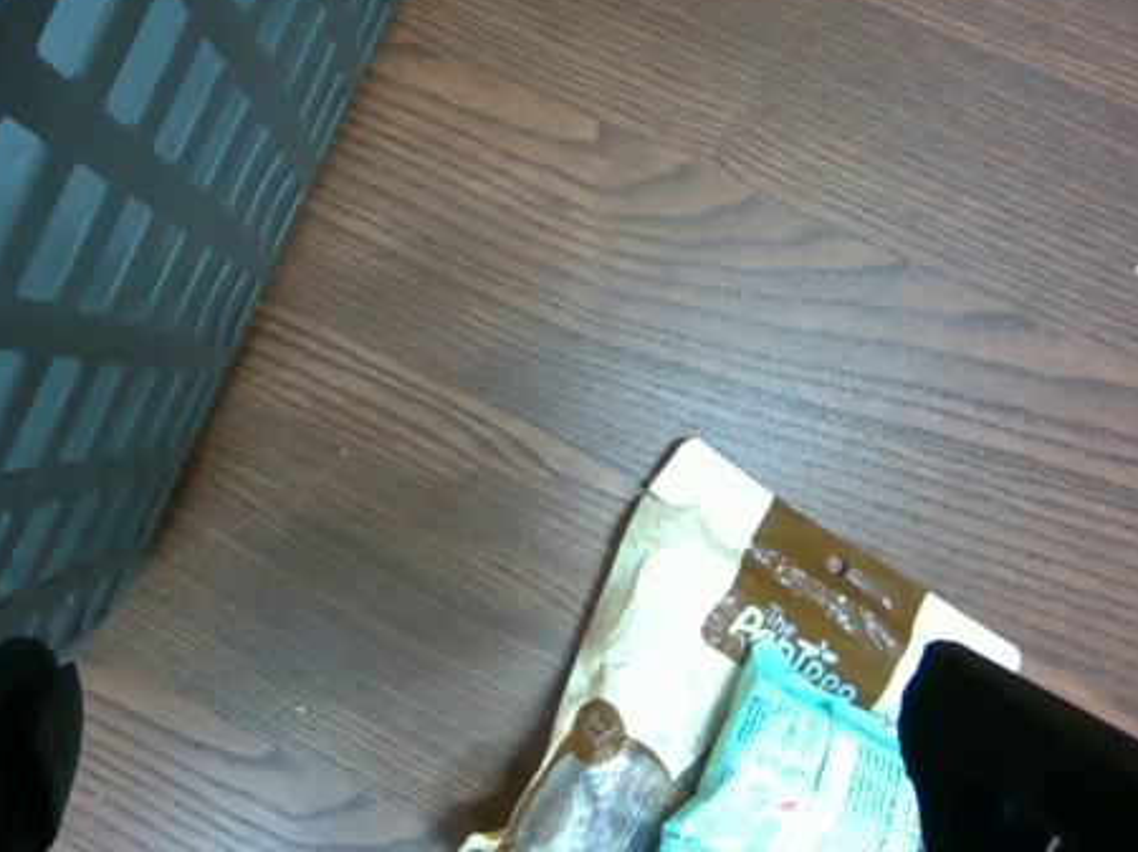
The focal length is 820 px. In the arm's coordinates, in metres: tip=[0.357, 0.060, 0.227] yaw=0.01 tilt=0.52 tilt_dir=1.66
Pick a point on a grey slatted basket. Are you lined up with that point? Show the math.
Grey slatted basket: pixel (61, 117)
Spot straight below the gripper: (484, 520)
Gap right in the picture ~ -0.070 m
Gap up in the picture ~ 0.085 m
Picture right, in the arm's axes = (cos(yaw), sin(yaw)) = (cos(0.01), sin(0.01)) = (1.000, 0.010)
Picture up, in the arm's axes = (-sin(yaw), cos(yaw)) = (-0.010, 1.000)
Move = gap right * picture right + gap up * picture up = -0.070 * (1.000, 0.010) + 0.085 * (-0.010, 1.000) = (-0.071, 0.084) m
New position = tip + move = (0.357, 0.060) + (-0.071, 0.084) = (0.286, 0.144) m
Length of the move = sqrt((-0.071)**2 + 0.084**2) = 0.110 m
Lined up (within 0.02 m)? 0.110 >= 0.02, so no
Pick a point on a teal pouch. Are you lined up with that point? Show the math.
Teal pouch: pixel (802, 785)
Spot straight below the gripper: (484, 520)
Gap right in the picture ~ 0.110 m
Gap up in the picture ~ -0.085 m
Picture right, in the arm's axes = (cos(yaw), sin(yaw)) = (cos(0.01), sin(0.01)) = (1.000, 0.010)
Picture up, in the arm's axes = (-sin(yaw), cos(yaw)) = (-0.010, 1.000)
Move = gap right * picture right + gap up * picture up = 0.110 * (1.000, 0.010) + (-0.085) * (-0.010, 1.000) = (0.111, -0.084) m
New position = tip + move = (0.357, 0.060) + (0.111, -0.084) = (0.468, -0.024) m
Length of the move = sqrt(0.111**2 + (-0.084)**2) = 0.139 m
Lined up (within 0.02 m)? 0.139 >= 0.02, so no
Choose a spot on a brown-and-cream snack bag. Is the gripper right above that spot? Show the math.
Brown-and-cream snack bag: pixel (737, 575)
Spot straight below the gripper: (484, 520)
Gap right in the picture ~ 0.096 m
Gap up in the picture ~ -0.019 m
Picture right, in the arm's axes = (cos(yaw), sin(yaw)) = (cos(0.01), sin(0.01)) = (1.000, 0.010)
Picture up, in the arm's axes = (-sin(yaw), cos(yaw)) = (-0.010, 1.000)
Move = gap right * picture right + gap up * picture up = 0.096 * (1.000, 0.010) + (-0.019) * (-0.010, 1.000) = (0.096, -0.018) m
New position = tip + move = (0.357, 0.060) + (0.096, -0.018) = (0.453, 0.042) m
Length of the move = sqrt(0.096**2 + (-0.018)**2) = 0.098 m
Lined up (within 0.02 m)? 0.098 >= 0.02, so no
